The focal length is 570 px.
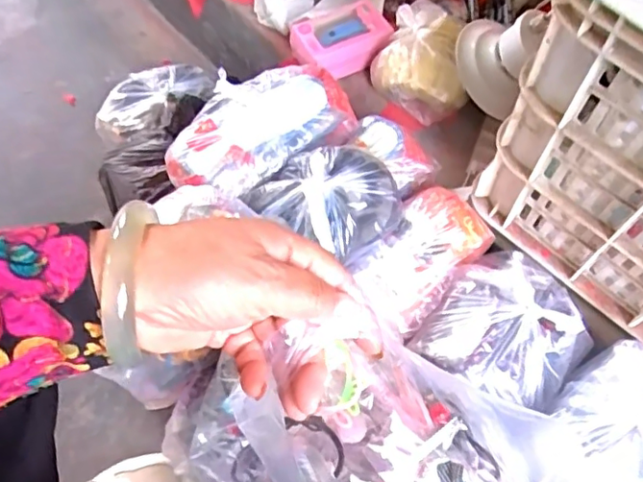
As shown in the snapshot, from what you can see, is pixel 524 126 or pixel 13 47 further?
pixel 13 47

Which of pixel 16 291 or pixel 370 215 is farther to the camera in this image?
pixel 370 215

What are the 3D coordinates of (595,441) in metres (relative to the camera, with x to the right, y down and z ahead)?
(0.215, 0.157, 0.450)

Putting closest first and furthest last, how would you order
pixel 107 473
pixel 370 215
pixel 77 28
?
pixel 370 215 < pixel 107 473 < pixel 77 28

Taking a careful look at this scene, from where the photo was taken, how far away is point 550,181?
49.4 centimetres

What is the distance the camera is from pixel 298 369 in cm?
27.3

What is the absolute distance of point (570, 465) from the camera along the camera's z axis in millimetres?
442

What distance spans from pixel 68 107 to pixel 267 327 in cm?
80.5

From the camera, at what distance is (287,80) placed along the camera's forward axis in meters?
0.587

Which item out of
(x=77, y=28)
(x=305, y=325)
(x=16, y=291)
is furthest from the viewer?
(x=77, y=28)

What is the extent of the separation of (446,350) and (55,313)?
358 mm

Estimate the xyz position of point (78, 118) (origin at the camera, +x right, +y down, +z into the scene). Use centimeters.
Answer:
(-39.4, -19.9, 92.8)

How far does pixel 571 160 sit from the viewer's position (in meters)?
0.462

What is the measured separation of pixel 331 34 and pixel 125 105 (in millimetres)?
312

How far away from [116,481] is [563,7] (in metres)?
0.611

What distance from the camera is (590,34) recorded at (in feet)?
1.178

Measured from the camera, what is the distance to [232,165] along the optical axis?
55.6 centimetres

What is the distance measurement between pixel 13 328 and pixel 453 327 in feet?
1.236

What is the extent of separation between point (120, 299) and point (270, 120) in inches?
13.86

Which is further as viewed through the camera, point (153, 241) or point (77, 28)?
point (77, 28)

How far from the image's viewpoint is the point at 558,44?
0.395 m

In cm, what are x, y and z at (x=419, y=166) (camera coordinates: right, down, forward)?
(10.0, -7.6, 58.7)

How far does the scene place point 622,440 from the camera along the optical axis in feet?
1.480
